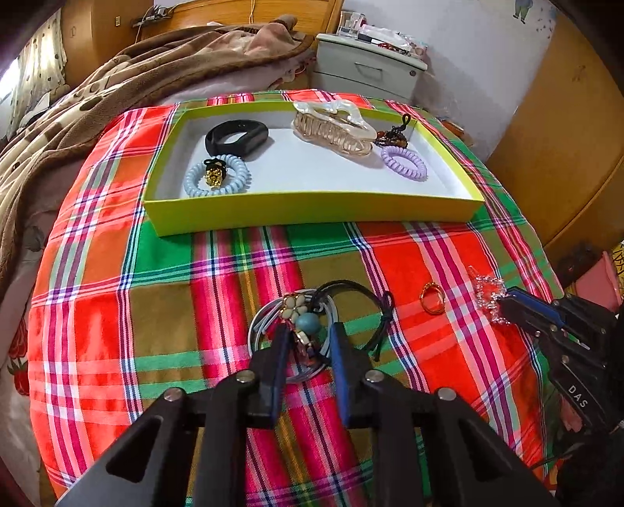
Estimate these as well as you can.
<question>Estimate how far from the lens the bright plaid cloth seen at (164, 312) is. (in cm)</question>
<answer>roughly 12.1 centimeters</answer>
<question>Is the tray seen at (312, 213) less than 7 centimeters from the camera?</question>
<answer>no</answer>
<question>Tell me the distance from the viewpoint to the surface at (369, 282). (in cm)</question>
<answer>roughly 15.1 centimeters</answer>
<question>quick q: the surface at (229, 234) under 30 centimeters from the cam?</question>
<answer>yes</answer>
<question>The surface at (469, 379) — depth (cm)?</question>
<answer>roughly 12.4 centimeters</answer>
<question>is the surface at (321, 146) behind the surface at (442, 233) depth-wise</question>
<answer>yes</answer>
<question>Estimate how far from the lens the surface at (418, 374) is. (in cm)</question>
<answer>roughly 12.4 centimeters</answer>
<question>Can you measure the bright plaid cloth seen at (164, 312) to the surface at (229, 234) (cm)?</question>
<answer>roughly 6.8 centimeters</answer>
